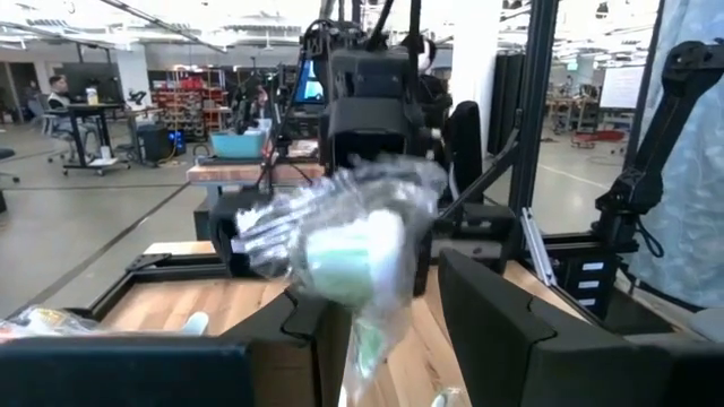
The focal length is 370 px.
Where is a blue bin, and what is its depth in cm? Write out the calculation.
Pixel: (234, 146)
Edge pixels: (212, 144), (263, 144)
Apparent size = 263 - 212 = 51 px
True size: about 25.4 cm
Depth = focal length * true size / apparent size = 370 * 25.4 / 51 = 184.3 cm
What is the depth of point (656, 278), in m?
2.145
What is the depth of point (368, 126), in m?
0.214
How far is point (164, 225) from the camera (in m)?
3.248
